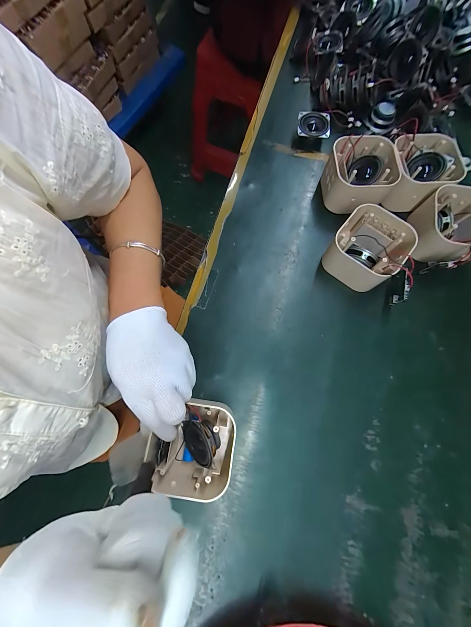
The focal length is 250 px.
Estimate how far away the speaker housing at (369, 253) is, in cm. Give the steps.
Edges: (394, 214), (345, 285)
Actual size ≈ 12.0 cm
Size in pixels = √((394 − 345)² + (285 − 214)²) = 86 px
Distance from the camera = focal length × actual size / size in pixels = 250 × 12.0 / 86 = 34.9 cm
